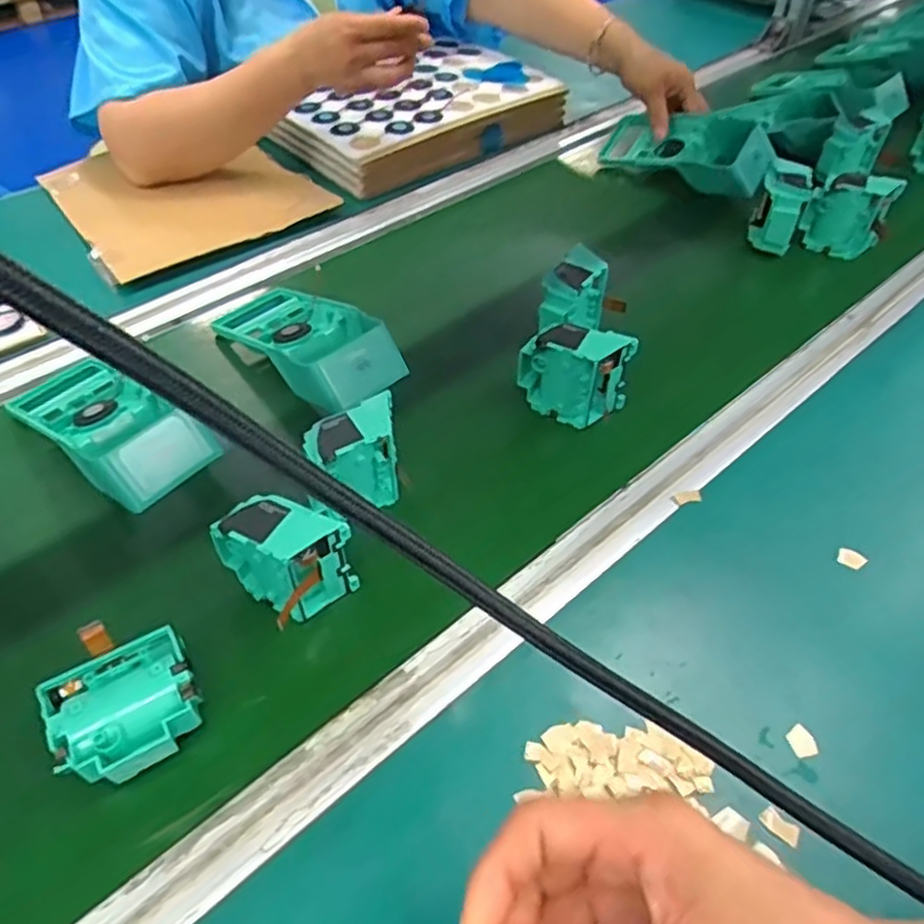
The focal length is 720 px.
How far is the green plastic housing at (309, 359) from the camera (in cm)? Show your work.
Edges: (211, 324), (407, 374)
True size ≈ 17.3 cm
Size in the image = √((407 - 211)² + (374 - 324)²) = 202 px
Distance = focal length × true size / size in the image = 720 × 17.3 / 202 = 61.7 cm
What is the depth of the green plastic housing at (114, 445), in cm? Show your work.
Edges: (55, 375), (182, 484)
True size ≈ 12.7 cm
Size in the image = √((182 - 55)² + (484 - 375)²) = 167 px
Distance = focal length × true size / size in the image = 720 × 12.7 / 167 = 54.8 cm
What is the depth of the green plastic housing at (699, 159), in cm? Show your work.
Edges: (614, 129), (768, 169)
True size ≈ 18.3 cm
Size in the image = √((768 - 614)² + (169 - 129)²) = 159 px
Distance = focal length × true size / size in the image = 720 × 18.3 / 159 = 82.9 cm
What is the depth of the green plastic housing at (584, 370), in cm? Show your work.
Edges: (519, 351), (637, 351)
True size ≈ 9.3 cm
Size in the image = 637 - 519 = 118 px
Distance = focal length × true size / size in the image = 720 × 9.3 / 118 = 56.7 cm
